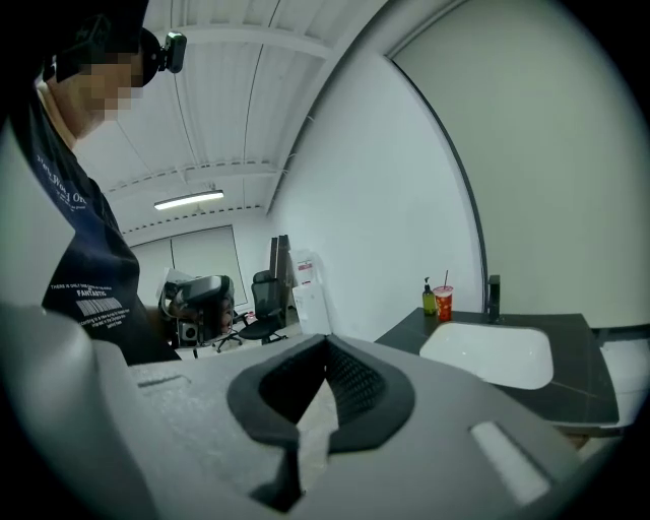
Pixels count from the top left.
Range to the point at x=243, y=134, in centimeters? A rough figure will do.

136

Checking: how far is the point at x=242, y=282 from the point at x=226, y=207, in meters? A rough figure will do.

1.81

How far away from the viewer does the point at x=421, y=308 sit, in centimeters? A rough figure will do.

70

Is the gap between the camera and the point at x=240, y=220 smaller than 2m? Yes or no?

No

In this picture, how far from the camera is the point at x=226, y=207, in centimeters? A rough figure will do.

303

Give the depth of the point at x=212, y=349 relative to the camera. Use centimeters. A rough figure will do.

192

